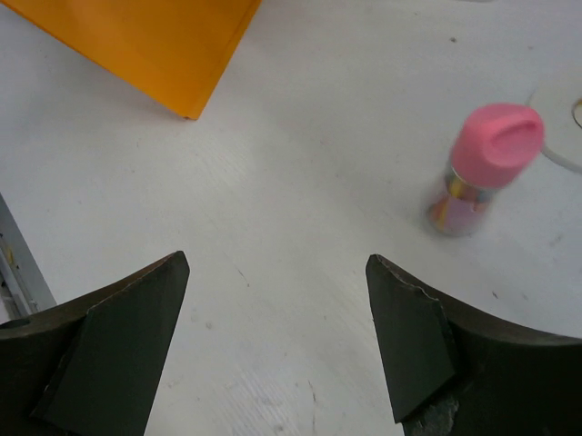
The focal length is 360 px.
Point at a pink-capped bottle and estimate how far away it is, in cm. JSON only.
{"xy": [500, 140], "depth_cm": 18.9}
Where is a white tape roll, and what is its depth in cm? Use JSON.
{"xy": [556, 100], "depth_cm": 32.1}
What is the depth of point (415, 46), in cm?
37.7
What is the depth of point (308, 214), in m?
0.33
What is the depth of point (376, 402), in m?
0.27
